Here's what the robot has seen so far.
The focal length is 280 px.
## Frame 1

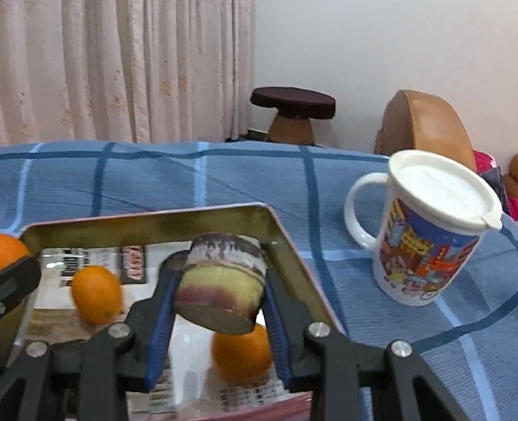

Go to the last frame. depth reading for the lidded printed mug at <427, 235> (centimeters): 16.0
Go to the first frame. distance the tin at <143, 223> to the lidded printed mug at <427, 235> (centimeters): 20.4
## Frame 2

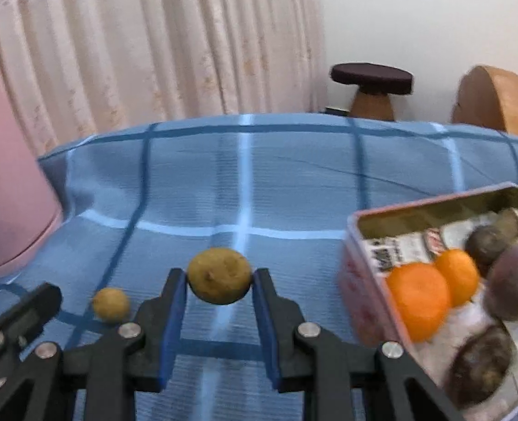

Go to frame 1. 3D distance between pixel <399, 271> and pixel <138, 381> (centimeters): 19.1
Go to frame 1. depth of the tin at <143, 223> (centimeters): 20.3
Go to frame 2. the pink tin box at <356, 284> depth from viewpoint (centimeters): 15.4
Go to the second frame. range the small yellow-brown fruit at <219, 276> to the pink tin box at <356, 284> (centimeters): 8.5
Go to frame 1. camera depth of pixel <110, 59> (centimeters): 103.9
